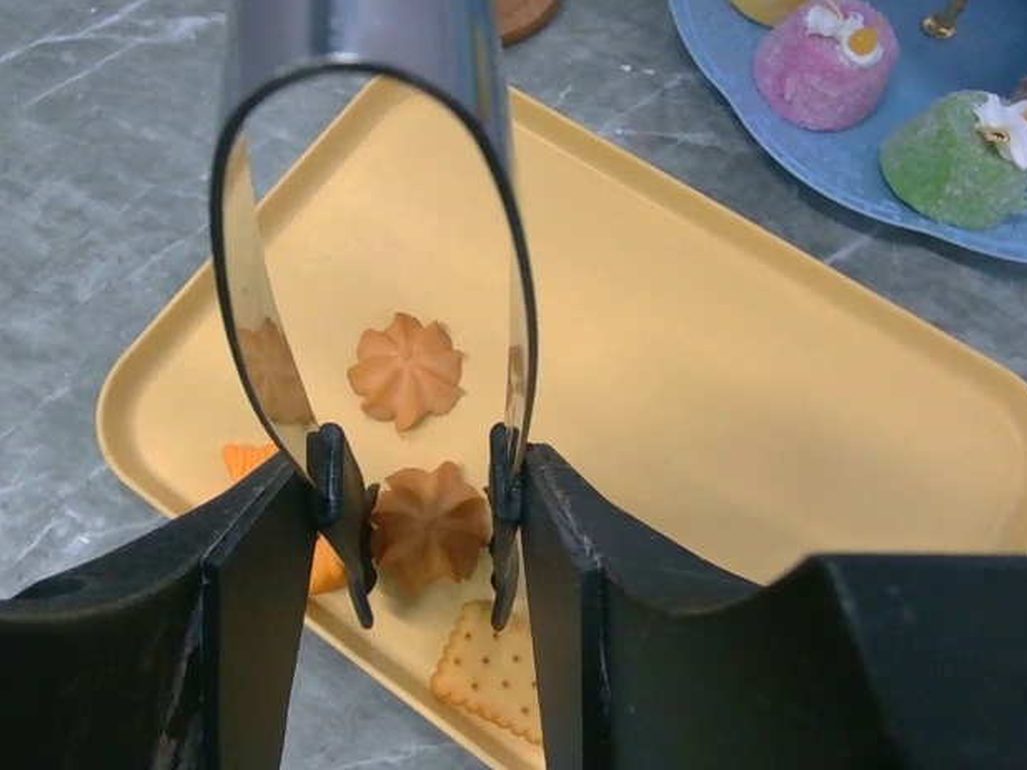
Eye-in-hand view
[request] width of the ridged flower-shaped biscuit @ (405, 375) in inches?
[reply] Roughly 1.6 in
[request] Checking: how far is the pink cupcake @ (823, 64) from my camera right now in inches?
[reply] Roughly 11.5 in
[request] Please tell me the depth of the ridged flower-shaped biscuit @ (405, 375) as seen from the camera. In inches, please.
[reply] Roughly 10.6 in
